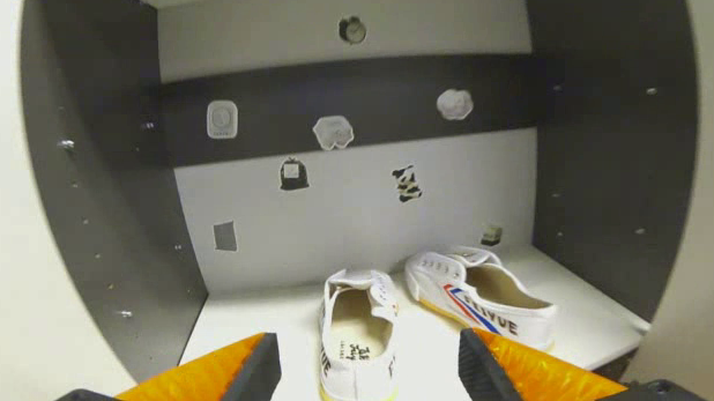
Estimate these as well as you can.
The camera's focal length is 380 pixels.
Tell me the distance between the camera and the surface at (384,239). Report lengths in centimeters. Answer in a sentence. As far as I can tell, the surface at (384,239) is 47 centimetres from the camera.
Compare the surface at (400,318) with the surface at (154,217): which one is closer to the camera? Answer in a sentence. In this photo, of the surface at (400,318) and the surface at (154,217), the one closer to the camera is the surface at (154,217).
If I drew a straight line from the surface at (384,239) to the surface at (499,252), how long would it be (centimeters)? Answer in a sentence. The 3D distance between the surface at (384,239) and the surface at (499,252) comes to 17 centimetres.
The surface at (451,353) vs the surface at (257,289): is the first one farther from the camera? no
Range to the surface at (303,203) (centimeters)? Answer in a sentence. In this image, the depth of the surface at (303,203) is roughly 45 centimetres.
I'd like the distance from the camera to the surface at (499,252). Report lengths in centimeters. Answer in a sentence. The surface at (499,252) is at a depth of 50 centimetres.
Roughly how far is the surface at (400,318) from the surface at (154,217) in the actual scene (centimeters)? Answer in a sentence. The real-world distance between the surface at (400,318) and the surface at (154,217) is approximately 29 centimetres.
